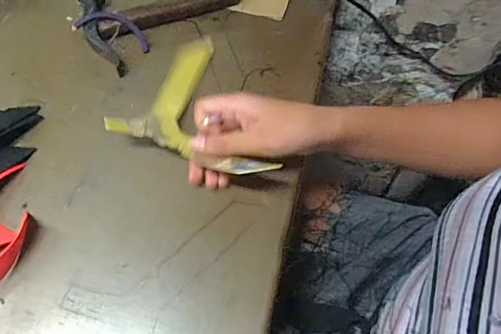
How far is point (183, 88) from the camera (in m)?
0.384
